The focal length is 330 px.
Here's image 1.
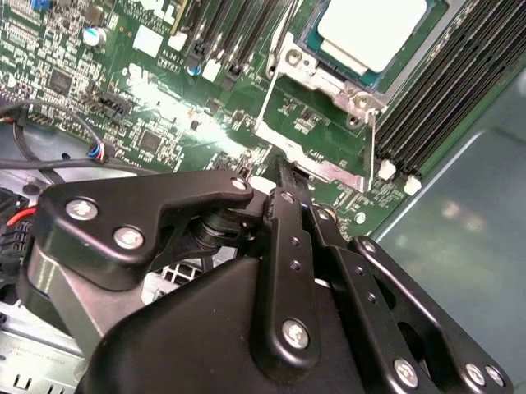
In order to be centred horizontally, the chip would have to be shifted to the right.
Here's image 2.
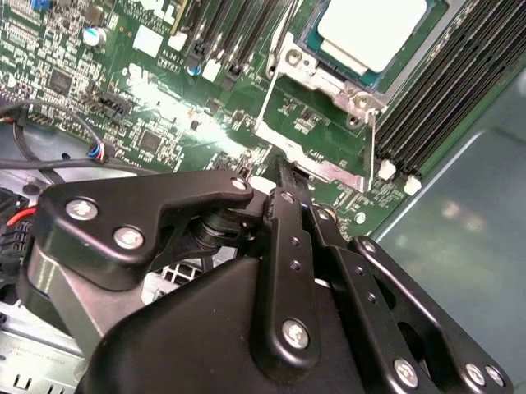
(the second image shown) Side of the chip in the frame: left.
